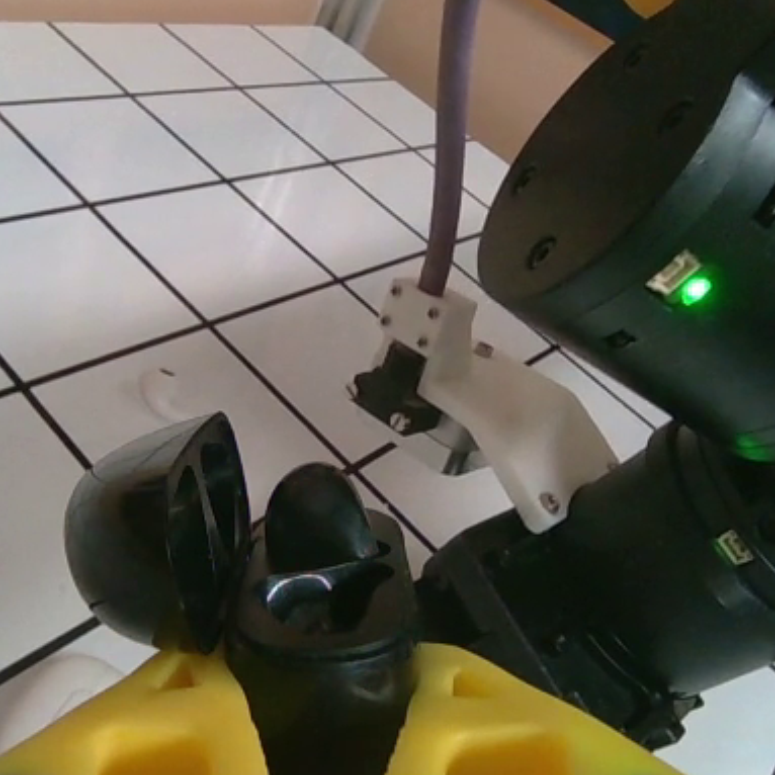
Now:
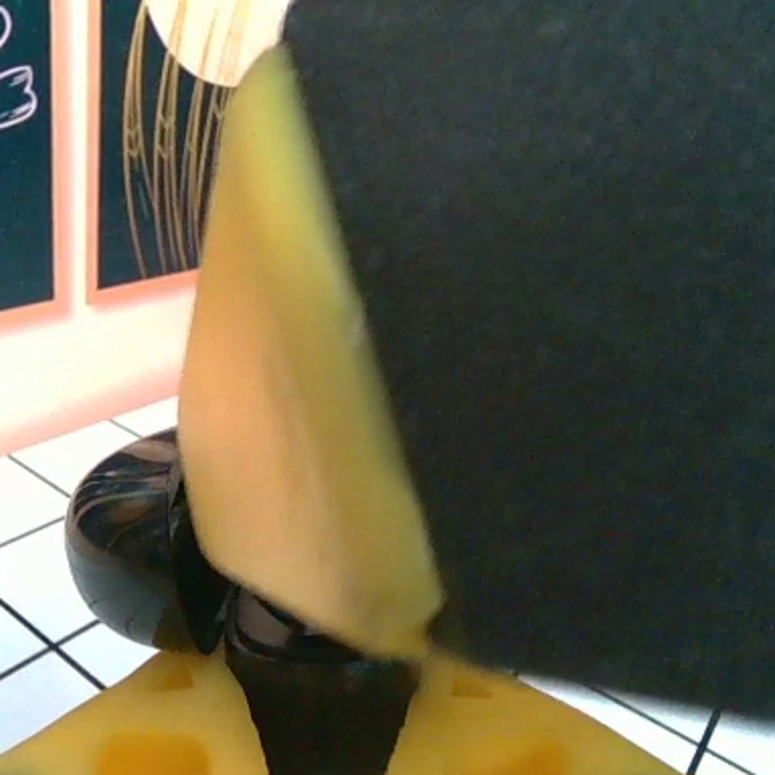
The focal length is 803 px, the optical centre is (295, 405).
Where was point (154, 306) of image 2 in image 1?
out of view
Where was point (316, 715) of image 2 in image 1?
moved
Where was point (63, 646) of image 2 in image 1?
[99, 207]
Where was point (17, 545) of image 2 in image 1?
[54, 106]
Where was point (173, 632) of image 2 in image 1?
on the gripper
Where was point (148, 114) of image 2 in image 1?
out of view
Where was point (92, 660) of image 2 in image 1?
[128, 227]
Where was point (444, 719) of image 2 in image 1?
moved
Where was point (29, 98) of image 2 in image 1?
out of view
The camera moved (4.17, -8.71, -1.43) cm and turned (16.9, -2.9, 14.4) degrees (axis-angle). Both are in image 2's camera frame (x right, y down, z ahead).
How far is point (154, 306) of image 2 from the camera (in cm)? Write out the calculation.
In image 1: out of view, so can't triangulate
Estimated depth ≈ 72.4 cm
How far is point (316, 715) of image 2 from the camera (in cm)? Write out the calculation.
In image 1: it moved, so can't triangulate
Estimated depth ≈ 7.8 cm
